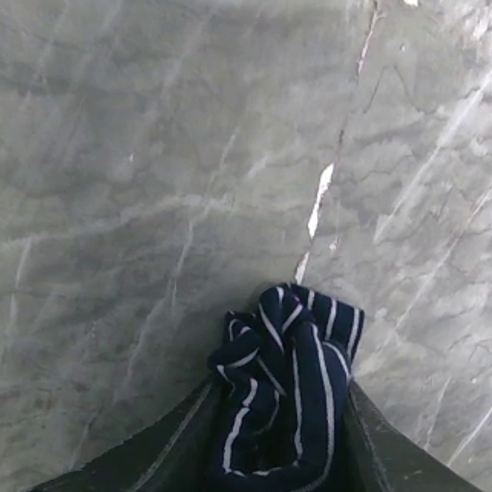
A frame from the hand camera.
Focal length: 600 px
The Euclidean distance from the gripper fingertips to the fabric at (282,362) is 1.2 cm.
